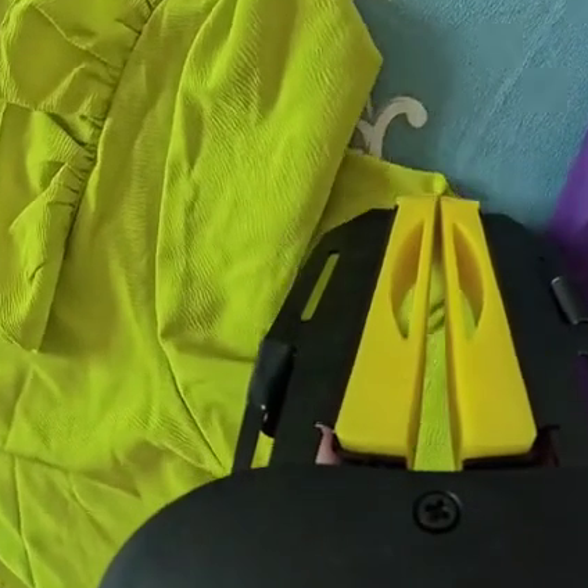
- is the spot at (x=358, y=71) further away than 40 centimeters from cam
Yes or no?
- No.
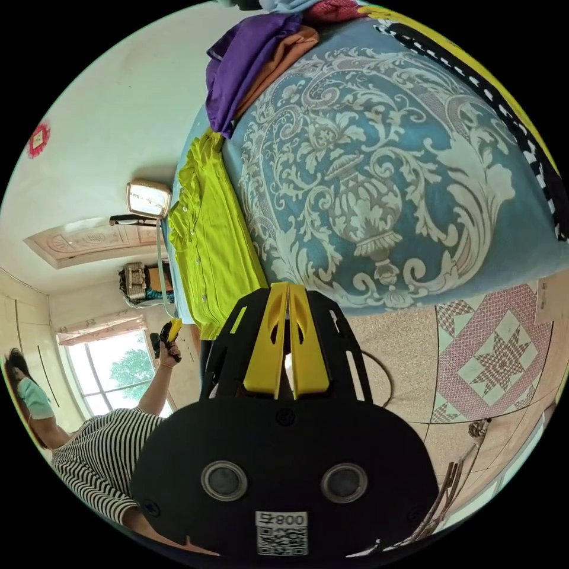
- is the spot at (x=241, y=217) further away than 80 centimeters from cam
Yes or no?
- No.
